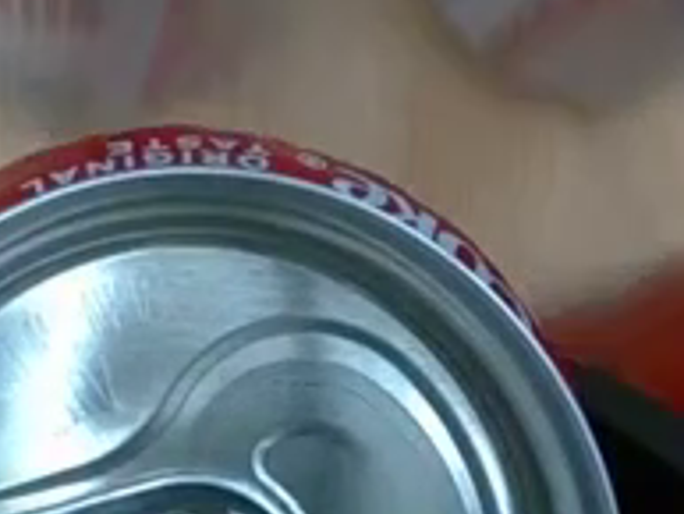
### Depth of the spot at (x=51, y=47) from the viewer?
~15.8 cm

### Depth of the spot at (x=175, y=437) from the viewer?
~8.7 cm

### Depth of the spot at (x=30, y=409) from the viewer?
~8.5 cm

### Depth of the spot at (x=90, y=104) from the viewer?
~18.4 cm

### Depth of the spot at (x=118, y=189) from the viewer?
~8.6 cm

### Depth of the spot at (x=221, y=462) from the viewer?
~8.7 cm

